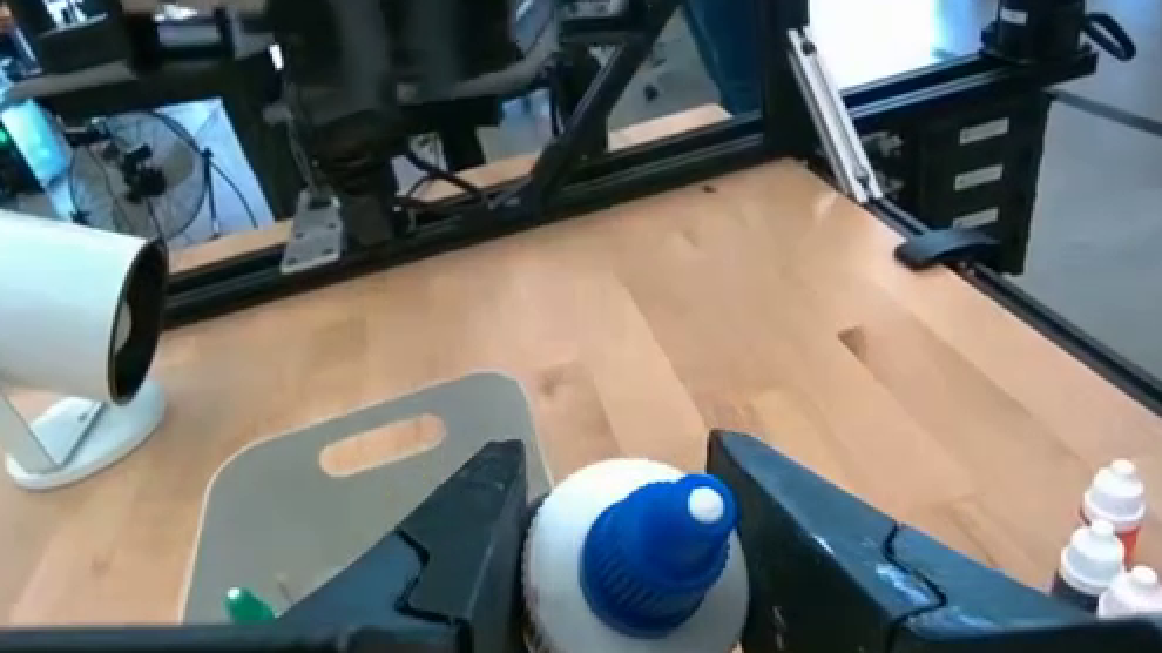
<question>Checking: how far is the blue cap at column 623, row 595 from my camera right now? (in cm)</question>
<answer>roughly 7.7 centimetres</answer>
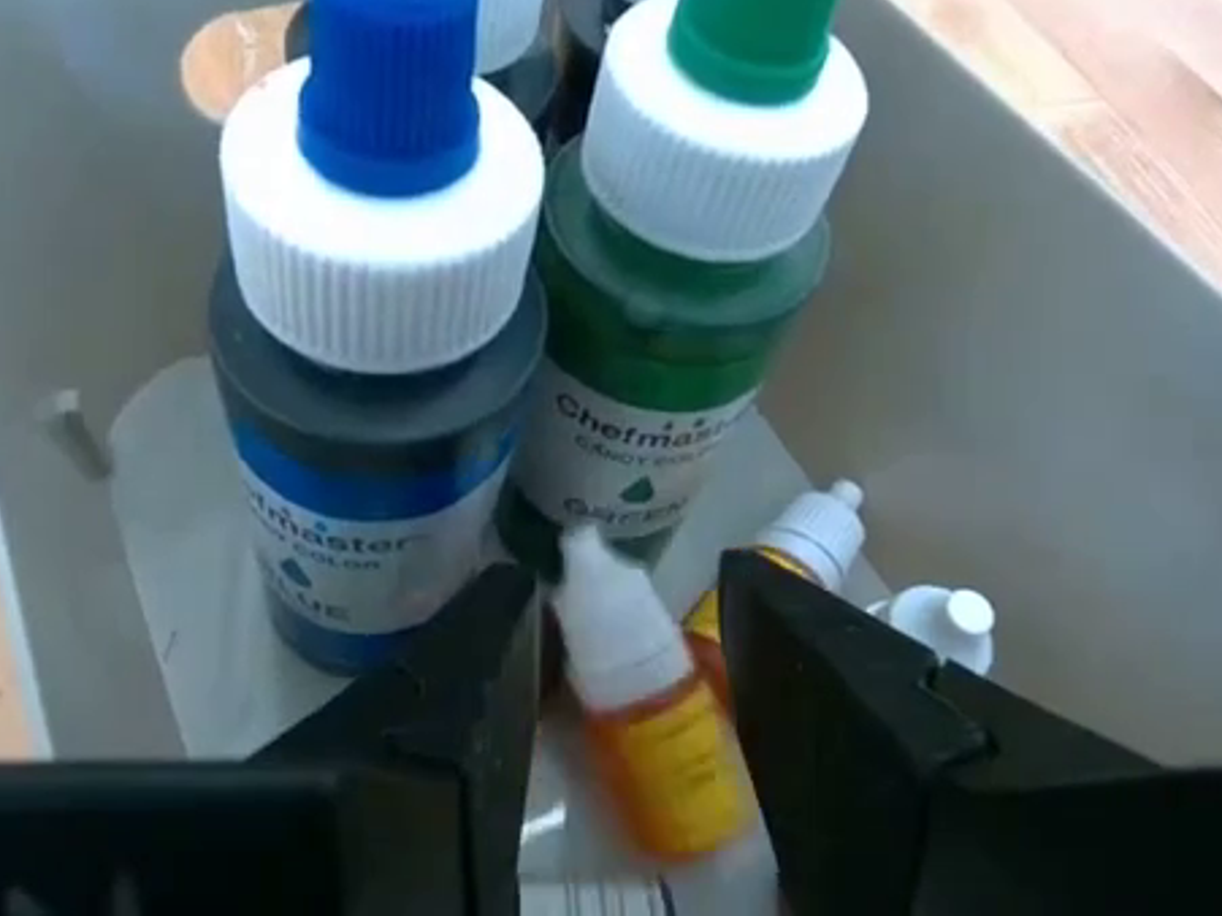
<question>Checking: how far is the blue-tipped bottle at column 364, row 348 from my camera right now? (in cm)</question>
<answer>roughly 8.0 centimetres</answer>
